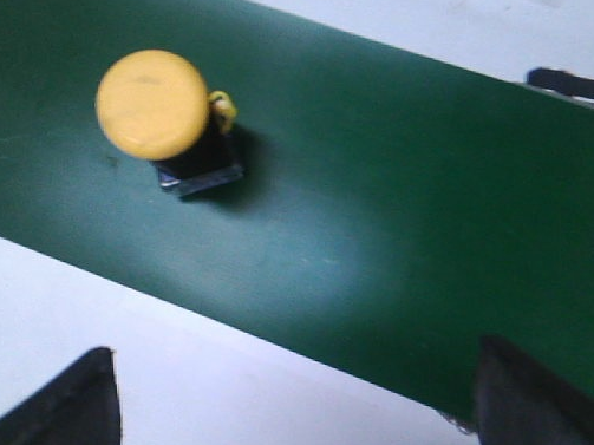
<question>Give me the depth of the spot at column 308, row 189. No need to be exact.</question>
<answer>10 inches from the camera.</answer>
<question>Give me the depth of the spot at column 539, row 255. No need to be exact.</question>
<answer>10 inches from the camera.</answer>
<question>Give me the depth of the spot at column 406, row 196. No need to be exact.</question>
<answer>10 inches from the camera.</answer>
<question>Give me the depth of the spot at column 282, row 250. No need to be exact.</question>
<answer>10 inches from the camera.</answer>
